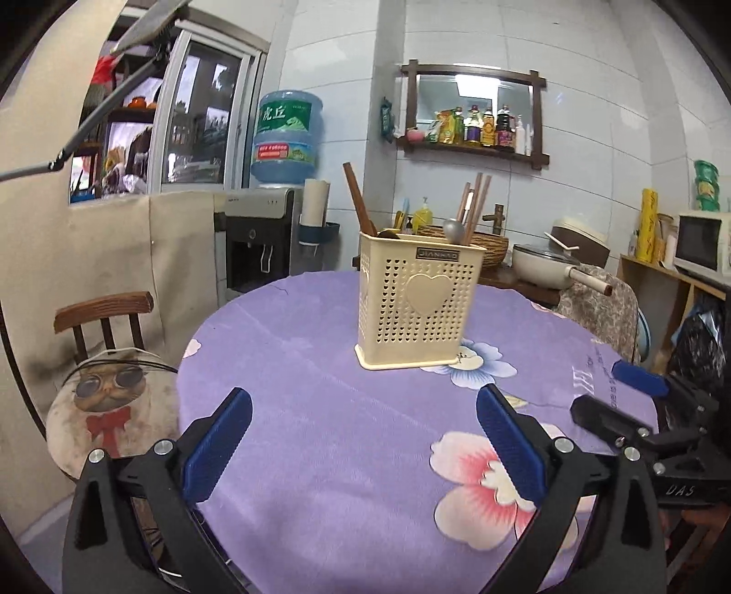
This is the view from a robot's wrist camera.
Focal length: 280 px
Need depth of the spot at (411, 246) from the camera. Give it in centimetres. Answer: Maybe 28 cm.
How far is the spot at (524, 111) from where the picture was taken, in centimetres? Answer: It's about 99 cm away.
Can you tell how far the spot at (306, 251) is from the camera, in centimetres? Answer: About 100 cm from the camera.
Say how far the spot at (306, 251) is from the spot at (256, 327). Give it in centimetres. Answer: Somewhere around 64 cm.
Find the distance between the spot at (259, 365) and the camera. Give it in centimetres. Answer: About 31 cm.
